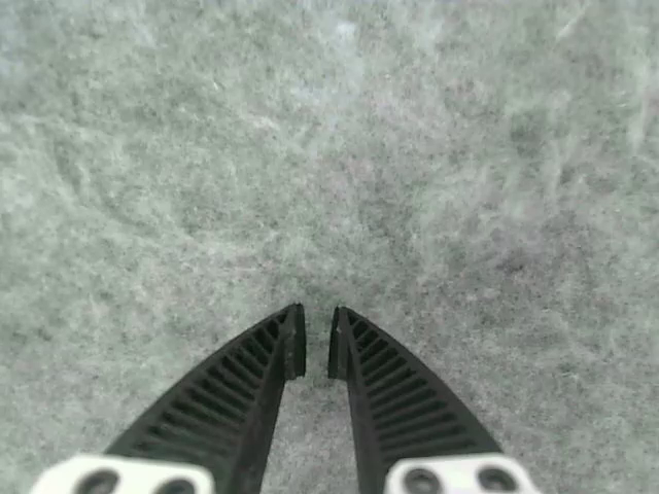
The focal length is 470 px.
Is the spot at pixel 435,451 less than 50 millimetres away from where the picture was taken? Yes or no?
No
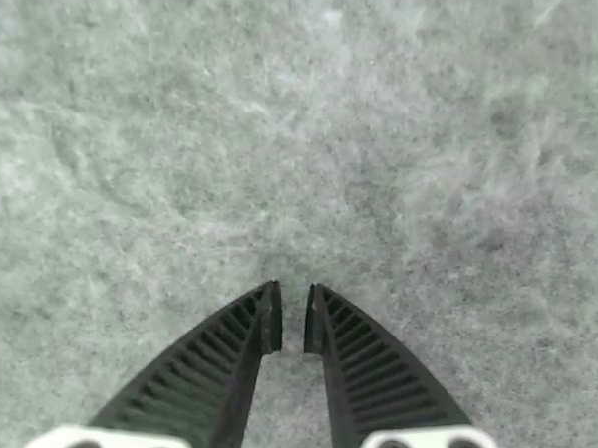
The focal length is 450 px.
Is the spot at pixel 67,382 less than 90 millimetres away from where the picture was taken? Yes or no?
No
